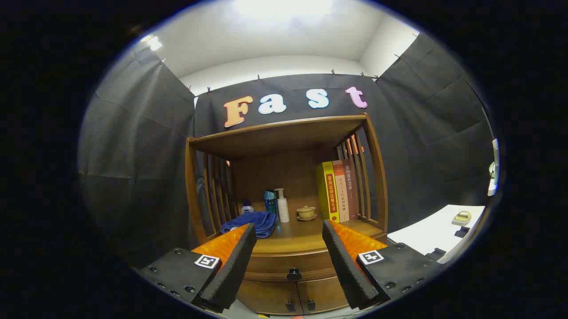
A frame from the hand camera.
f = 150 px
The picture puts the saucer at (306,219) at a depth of 59.8 cm.
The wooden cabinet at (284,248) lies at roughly 34.8 cm from the camera.
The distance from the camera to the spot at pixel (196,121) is 109.8 cm.
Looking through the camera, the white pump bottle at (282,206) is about 63.1 cm away.
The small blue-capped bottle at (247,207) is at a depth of 63.8 cm.
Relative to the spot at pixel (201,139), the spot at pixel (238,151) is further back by 18.7 cm.
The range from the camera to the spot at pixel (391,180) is 95.0 cm.
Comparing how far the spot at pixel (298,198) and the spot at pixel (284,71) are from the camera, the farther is the spot at pixel (284,71).
